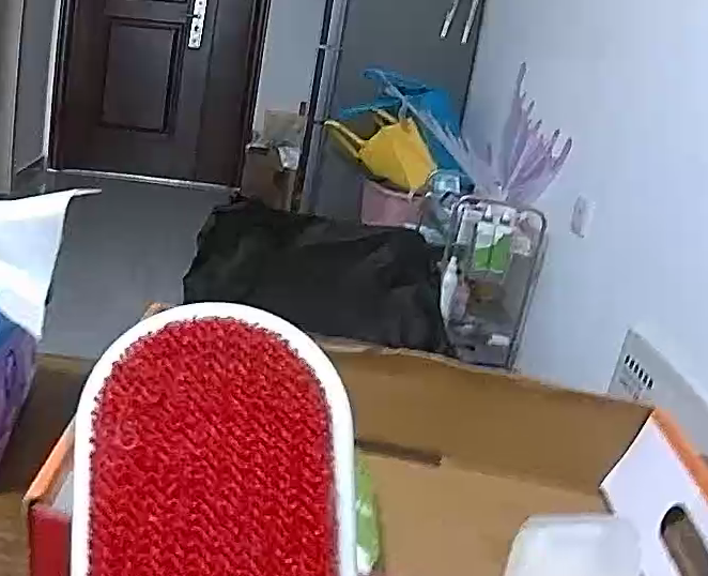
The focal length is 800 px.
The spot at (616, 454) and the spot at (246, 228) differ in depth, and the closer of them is the spot at (616, 454).
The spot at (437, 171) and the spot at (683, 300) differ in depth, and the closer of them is the spot at (683, 300).
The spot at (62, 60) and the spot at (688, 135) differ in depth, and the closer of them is the spot at (688, 135).
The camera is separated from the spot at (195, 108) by 4.52 m.
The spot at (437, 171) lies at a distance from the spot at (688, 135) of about 0.97 m.
